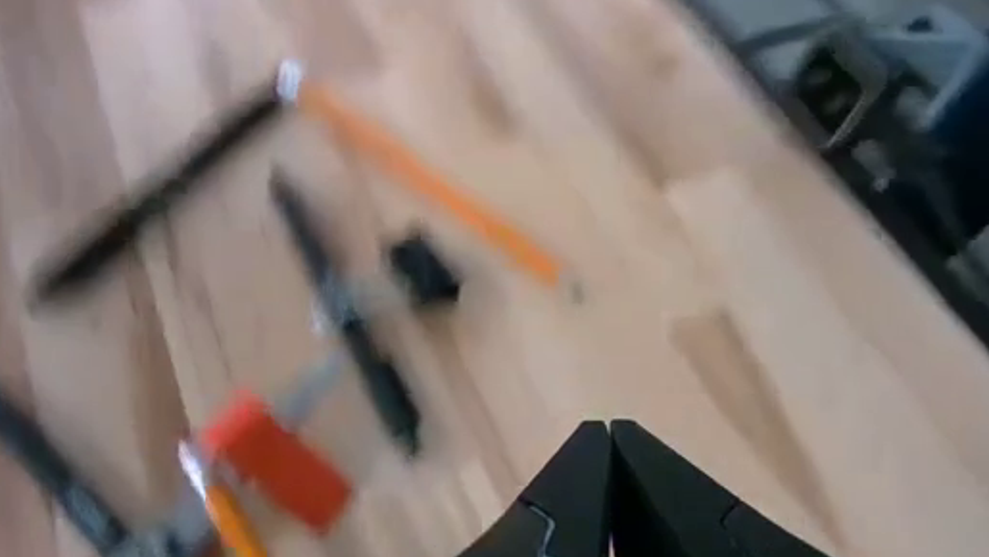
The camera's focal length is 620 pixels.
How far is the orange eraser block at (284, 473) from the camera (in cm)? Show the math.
True span ≈ 5.0 cm
Edge pixels: (221, 414), (332, 519)
Span in the image = √((332 - 221)² + (519 - 414)²) = 153 px
Depth = focal length · true span / span in the image = 620 · 5.0 / 153 = 20.3 cm
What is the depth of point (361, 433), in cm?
22.6
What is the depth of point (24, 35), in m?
0.296
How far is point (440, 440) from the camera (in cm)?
22.9
